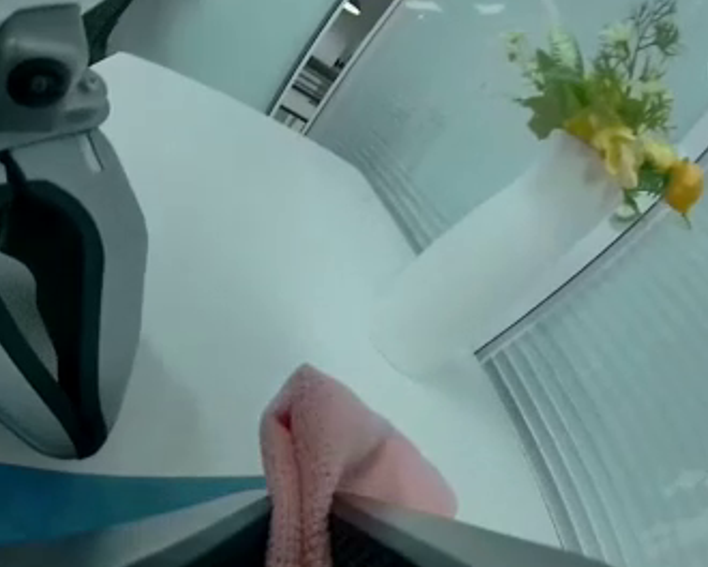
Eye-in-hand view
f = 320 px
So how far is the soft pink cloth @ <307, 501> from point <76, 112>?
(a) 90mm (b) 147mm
(b)
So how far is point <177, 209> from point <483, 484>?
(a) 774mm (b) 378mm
(b)
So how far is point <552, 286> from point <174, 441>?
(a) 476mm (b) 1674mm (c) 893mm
(a)
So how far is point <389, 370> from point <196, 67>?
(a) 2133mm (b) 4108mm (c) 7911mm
(a)
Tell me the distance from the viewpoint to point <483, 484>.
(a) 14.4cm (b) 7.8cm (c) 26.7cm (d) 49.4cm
(c)
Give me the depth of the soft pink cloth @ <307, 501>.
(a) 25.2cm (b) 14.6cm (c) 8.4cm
(c)
